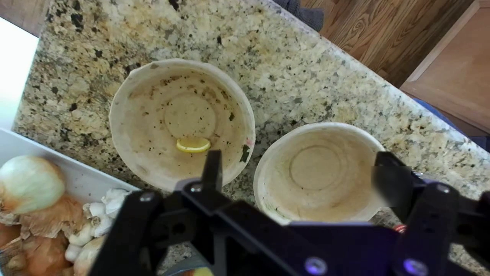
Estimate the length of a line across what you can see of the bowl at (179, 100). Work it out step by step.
Physical size: about 20.6 cm
Edge pixels: (111, 132), (253, 115)
Apparent size = sqrt((253 - 111)^2 + (132 - 115)^2) = 143 px
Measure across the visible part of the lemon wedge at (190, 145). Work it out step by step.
Physical size: about 5.5 cm
Edge pixels: (176, 145), (210, 145)
Apparent size = 210 - 176 = 34 px
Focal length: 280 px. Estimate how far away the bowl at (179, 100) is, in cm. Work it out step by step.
Depth = focal length * physical size / apparent size = 280 * 20.6 / 143 = 40.3 cm
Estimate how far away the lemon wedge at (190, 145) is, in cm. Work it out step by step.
Depth = focal length * physical size / apparent size = 280 * 5.5 / 34 = 45.3 cm
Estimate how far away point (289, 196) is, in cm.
48.7
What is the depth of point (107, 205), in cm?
46.6
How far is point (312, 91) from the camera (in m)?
0.437
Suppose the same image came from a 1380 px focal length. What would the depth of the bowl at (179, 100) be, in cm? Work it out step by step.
Depth = focal length * physical size / apparent size = 1380 * 20.6 / 143 = 198.8 cm
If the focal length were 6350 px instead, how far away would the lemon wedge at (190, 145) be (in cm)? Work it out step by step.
Depth = focal length * physical size / apparent size = 6350 * 5.5 / 34 = 1027.2 cm
